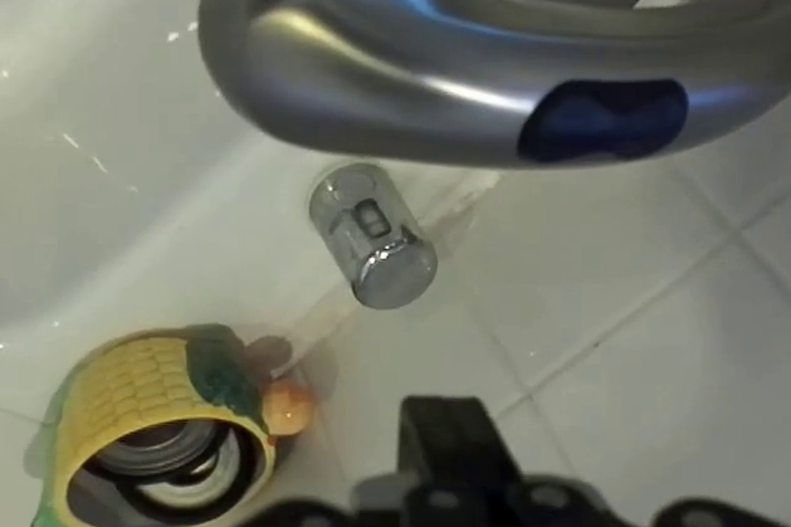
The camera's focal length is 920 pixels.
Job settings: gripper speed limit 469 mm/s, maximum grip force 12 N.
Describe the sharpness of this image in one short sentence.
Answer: The image is somewhat soft and lacks fine detail.
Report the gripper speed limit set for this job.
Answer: 469 mm/s
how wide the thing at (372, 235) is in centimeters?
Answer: about 4.0 centimetres
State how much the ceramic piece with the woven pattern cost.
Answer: The photo can't show what the ceramic piece cost.
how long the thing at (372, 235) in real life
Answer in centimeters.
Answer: about 7.3 centimetres
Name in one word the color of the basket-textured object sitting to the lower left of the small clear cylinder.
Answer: Yellow
